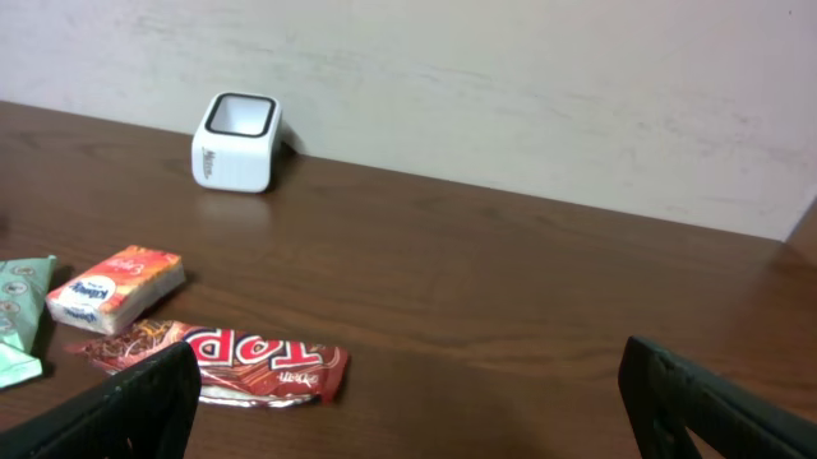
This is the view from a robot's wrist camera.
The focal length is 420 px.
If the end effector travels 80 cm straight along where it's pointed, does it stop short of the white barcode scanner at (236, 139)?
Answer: nope
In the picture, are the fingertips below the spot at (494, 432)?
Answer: nope
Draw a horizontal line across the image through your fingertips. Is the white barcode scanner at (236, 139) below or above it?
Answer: above
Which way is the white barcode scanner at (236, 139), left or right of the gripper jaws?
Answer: left
